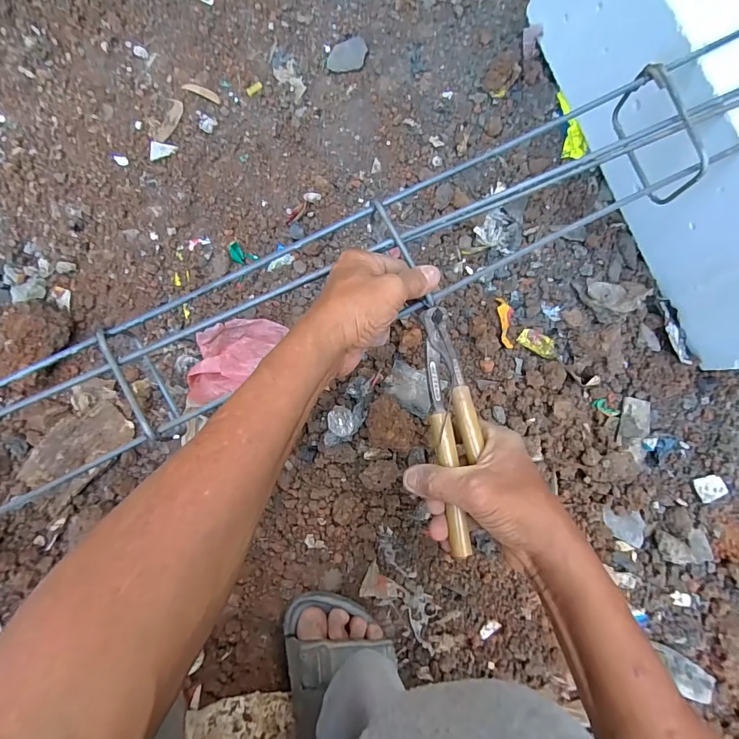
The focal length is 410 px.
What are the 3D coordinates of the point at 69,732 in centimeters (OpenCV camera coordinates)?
(-11.9, 14.4, 16.4)

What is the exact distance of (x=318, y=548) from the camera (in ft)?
1.76

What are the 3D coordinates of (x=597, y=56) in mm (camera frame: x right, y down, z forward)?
(299, -409, 539)

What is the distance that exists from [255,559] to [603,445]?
49.4 centimetres

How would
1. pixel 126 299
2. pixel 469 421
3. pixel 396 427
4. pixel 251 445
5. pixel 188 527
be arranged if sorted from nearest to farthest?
pixel 188 527, pixel 251 445, pixel 469 421, pixel 396 427, pixel 126 299

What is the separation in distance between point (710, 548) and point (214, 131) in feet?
3.09

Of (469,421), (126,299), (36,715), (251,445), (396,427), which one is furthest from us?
(126,299)

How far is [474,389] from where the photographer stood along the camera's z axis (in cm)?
56.9

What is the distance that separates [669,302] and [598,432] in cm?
21.7

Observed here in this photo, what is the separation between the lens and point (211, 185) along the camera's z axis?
62.0 centimetres

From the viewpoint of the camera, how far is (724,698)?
0.58 metres

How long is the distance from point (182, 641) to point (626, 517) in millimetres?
578

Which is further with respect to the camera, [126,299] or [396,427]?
[126,299]

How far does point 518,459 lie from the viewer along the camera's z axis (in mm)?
347

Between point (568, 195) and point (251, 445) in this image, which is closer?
point (251, 445)

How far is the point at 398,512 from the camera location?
54.2 centimetres

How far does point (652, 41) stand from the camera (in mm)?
456

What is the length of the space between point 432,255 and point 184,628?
54.5cm

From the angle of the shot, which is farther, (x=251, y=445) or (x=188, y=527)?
(x=251, y=445)

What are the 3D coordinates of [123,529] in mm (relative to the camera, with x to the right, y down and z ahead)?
(-124, 81, 208)

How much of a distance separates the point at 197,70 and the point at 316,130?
0.21 metres

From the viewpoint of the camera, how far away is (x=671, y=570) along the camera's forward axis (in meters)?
0.57

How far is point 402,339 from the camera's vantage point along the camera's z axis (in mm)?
588
